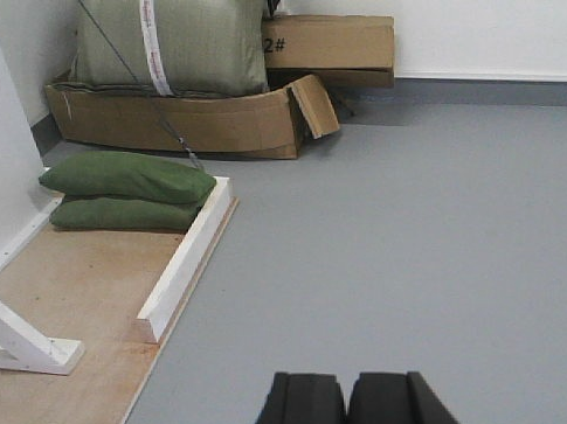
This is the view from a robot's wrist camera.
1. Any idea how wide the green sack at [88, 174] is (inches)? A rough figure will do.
About 5 in across.
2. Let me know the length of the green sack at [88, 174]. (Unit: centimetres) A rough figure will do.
It's 48 cm long.
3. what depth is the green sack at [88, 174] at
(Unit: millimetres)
Roughly 1684 mm.
